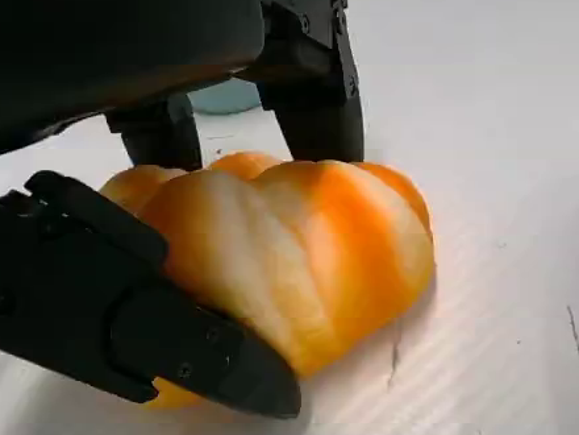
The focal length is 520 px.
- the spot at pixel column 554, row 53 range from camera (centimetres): 23
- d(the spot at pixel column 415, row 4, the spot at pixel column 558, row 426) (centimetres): 25
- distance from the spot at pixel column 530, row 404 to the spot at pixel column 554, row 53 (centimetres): 17
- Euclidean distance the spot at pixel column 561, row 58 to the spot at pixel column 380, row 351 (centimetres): 16
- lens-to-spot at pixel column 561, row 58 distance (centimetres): 22
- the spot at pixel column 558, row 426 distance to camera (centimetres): 12
